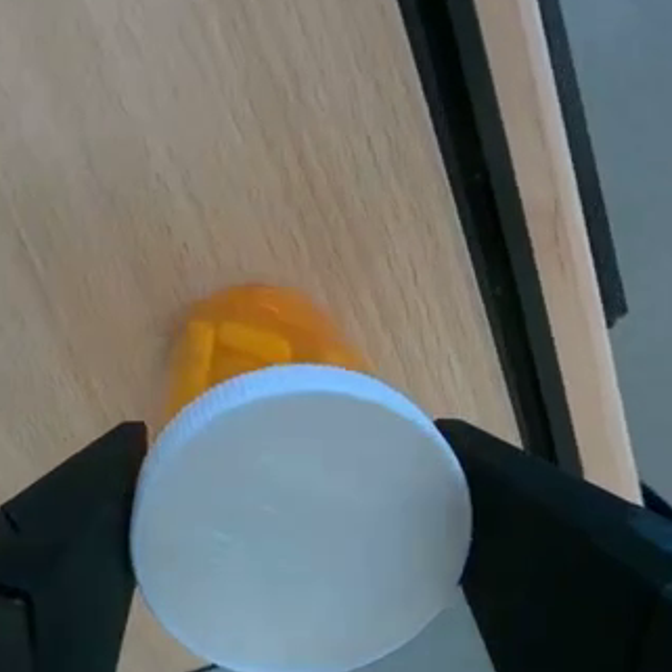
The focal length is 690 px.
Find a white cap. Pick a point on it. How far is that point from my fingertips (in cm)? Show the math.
Where the fingertips would meet: pixel (307, 459), depth ≈ 10.9 cm
White cap: pixel (302, 513), depth ≈ 8.6 cm
Forward = object depth - fingertip depth = 8.6 - 10.9 = -2.3 cm
Right of the fingertips ≈ -0.3 cm
Down from the fingertips ≈ 0.3 cm
Distance = √(forward² + right² + down²) = √((-2.3)² + (-0.3)² + 0.3²) = 2.3 cm
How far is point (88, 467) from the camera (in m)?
0.09
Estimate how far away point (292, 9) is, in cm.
12.8
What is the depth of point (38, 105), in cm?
13.2
